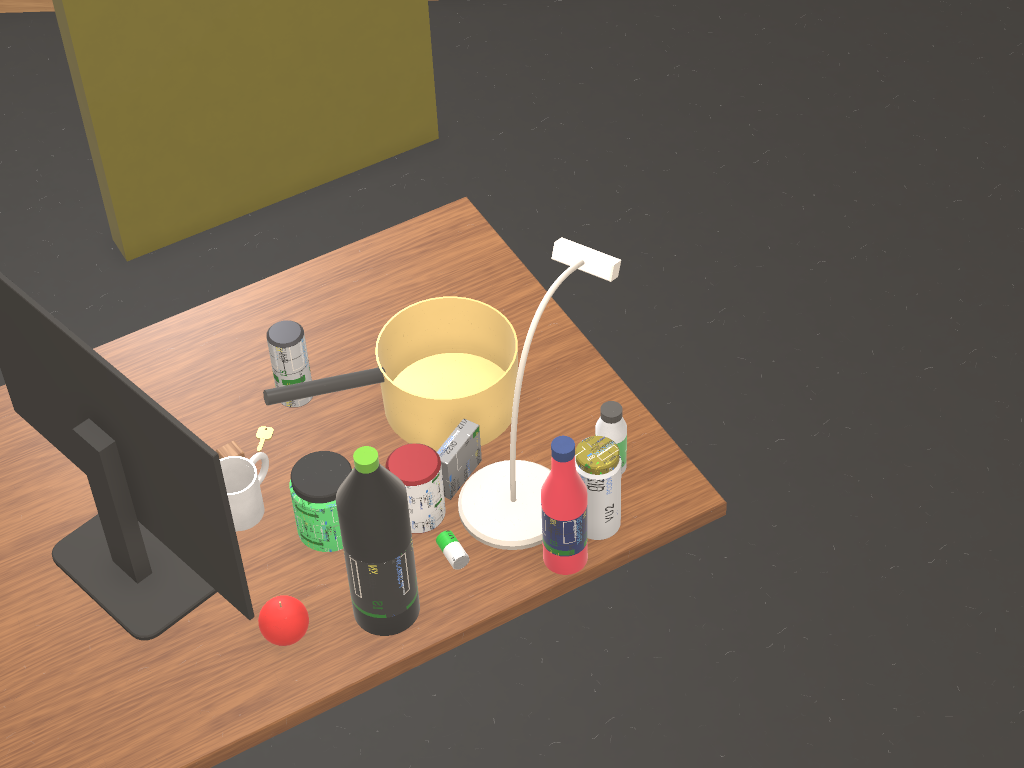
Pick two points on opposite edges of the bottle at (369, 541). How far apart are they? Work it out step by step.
Actual size: about 8.5 cm
Endpoints: (343, 545), (411, 536)
Apparent size = sqrt((411 - 343)^2 + (545 - 536)^2) = 69 px
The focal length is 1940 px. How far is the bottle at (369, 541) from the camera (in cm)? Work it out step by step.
Distance = focal length * actual size / apparent size = 1940 * 8.5 / 69 = 239.0 cm
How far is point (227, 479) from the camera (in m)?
2.670
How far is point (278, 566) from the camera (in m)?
2.611
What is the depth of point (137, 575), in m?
2.577
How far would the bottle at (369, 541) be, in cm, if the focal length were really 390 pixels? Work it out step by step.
Distance = focal length * actual size / apparent size = 390 * 8.5 / 69 = 48.0 cm
